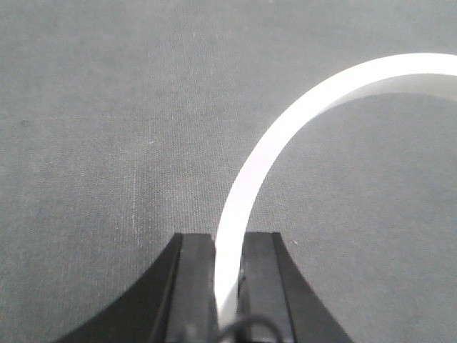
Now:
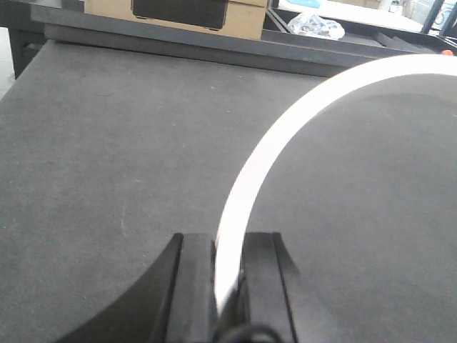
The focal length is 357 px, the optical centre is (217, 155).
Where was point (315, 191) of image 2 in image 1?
[405, 135]
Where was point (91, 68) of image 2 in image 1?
out of view
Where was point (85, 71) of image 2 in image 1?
out of view
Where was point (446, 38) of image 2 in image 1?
out of view
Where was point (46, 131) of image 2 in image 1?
[14, 65]
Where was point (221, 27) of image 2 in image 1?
out of view
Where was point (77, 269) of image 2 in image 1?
[74, 312]
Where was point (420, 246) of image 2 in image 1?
out of view
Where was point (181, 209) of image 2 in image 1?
[214, 187]
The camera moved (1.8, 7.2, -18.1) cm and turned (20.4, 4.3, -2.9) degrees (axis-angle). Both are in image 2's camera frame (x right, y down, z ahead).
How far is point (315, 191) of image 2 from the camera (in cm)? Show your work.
Same point in image 1: (405, 135)
Lens distortion: small
With the camera's turn undone = (405, 135) rotated by (-20.4, -4.3, 2.9) degrees = (378, 273)
Shift in y = 273 - 191 = 82 px
Pixels from centre = 273 - 155 = 118 px
Depth = (focal length * move down - pixels from centre * move ahead) / shift = (357 * 7.2 - 118 * (-18.1)) / 82 = (2570.4 - (-2135.8)) / 82 = 4706.2 / 82 = 57.4 cm
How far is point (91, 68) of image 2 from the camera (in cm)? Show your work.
Same point in image 1: out of view, so can't triangulate
Depth ~ 81.6 cm
